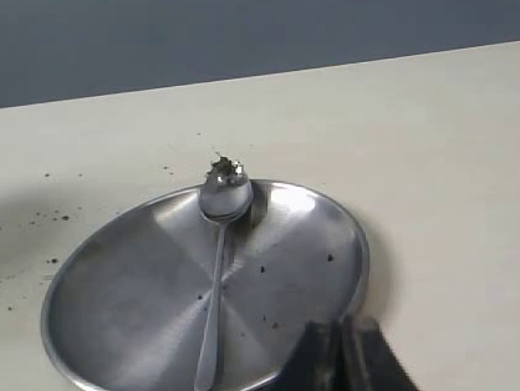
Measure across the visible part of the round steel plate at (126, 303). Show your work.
True span ≈ 20.4 cm
Edge pixels: (46, 347), (366, 240)
Span in pixels = sqrt((366 - 46)^2 + (347 - 240)^2) = 337 px
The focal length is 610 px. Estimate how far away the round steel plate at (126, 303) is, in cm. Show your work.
Distance from the camera = focal length * true span / span in pixels = 610 * 20.4 / 337 = 36.9 cm
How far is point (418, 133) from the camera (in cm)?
55.5
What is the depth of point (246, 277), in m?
0.413
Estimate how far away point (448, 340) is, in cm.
35.8
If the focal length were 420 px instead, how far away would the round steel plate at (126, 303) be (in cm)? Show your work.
Distance from the camera = focal length * true span / span in pixels = 420 * 20.4 / 337 = 25.4 cm
